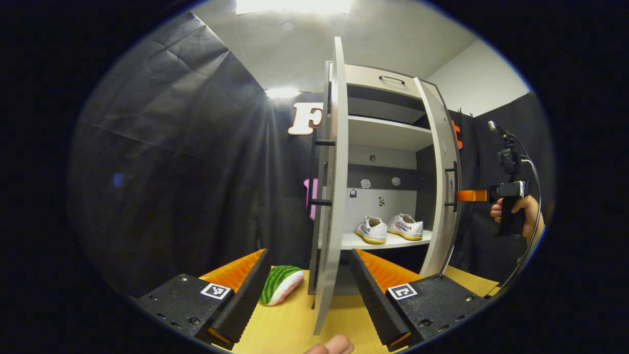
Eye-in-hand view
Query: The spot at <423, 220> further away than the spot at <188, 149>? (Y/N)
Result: Y
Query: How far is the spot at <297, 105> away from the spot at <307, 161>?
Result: 19.8 inches
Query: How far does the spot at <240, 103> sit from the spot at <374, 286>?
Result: 38.7 inches
